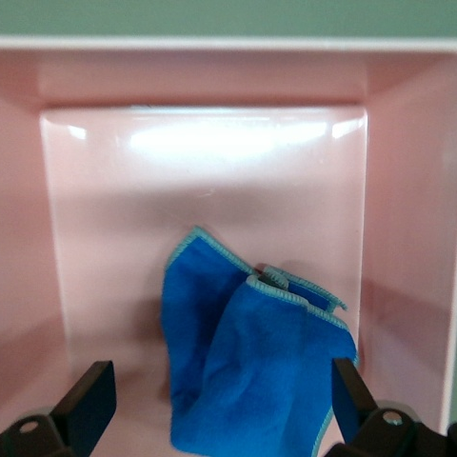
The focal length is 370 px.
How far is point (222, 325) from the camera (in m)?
0.240
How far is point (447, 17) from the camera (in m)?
0.246
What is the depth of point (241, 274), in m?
0.262
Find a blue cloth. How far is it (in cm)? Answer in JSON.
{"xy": [253, 347], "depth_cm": 23.2}
